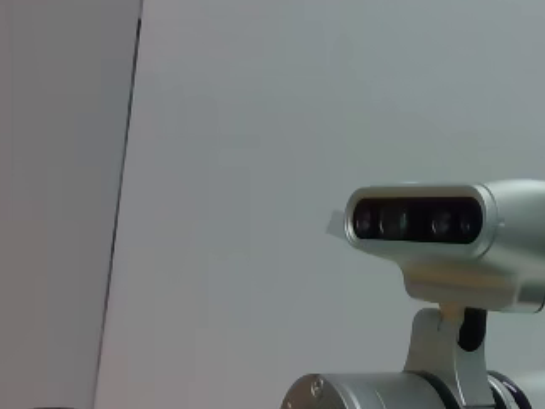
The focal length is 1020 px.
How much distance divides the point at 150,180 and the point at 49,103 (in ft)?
0.454

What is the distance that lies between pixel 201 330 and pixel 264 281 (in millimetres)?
68

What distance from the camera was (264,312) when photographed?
2.774ft

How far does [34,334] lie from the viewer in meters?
0.777

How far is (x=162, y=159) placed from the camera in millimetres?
874

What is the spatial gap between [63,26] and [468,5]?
12.34 inches

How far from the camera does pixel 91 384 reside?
2.870 ft

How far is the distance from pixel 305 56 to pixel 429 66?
0.340 ft

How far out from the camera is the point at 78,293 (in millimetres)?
835

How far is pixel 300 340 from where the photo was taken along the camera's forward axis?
32.94 inches

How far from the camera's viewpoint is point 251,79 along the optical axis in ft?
2.811

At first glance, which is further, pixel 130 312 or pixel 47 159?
pixel 130 312

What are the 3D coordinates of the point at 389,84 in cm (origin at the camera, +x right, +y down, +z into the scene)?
(9.5, -9.7, 82.7)

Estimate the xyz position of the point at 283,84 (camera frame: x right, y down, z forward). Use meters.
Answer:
(0.009, -0.099, 0.849)

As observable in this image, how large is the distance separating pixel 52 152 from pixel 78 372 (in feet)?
0.632

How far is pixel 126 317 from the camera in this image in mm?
876

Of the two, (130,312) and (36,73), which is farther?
(130,312)

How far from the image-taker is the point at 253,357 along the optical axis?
846 millimetres

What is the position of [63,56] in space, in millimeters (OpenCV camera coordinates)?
(-153, -109, 773)

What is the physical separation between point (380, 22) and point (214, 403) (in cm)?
34.1
